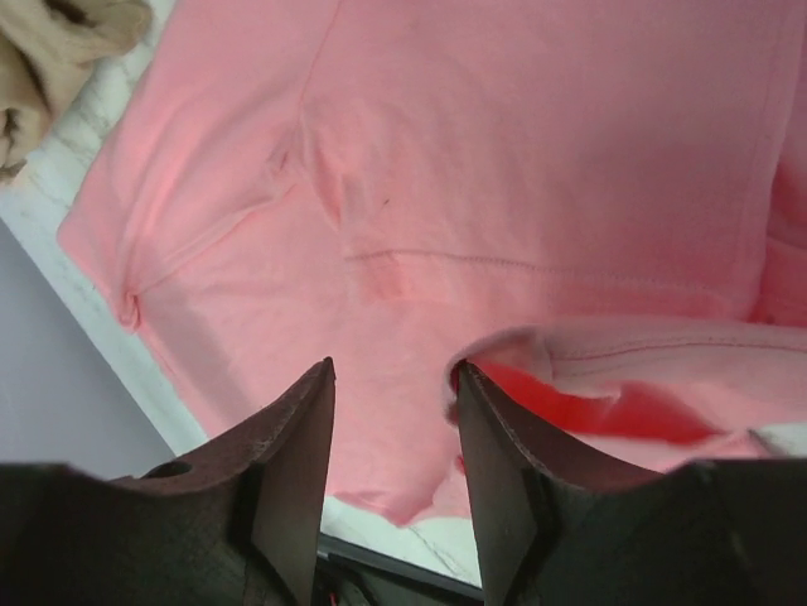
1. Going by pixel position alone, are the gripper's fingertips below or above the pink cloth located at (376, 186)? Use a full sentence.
In the 2D image, the gripper's fingertips are below the pink cloth located at (376, 186).
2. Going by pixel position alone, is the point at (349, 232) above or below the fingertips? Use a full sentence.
In the photo, the point at (349, 232) is above the fingertips.
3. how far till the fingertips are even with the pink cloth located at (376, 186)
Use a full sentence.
Along the tool axis, the pink cloth located at (376, 186) sits beyond the tool tip by 9.3 centimeters.
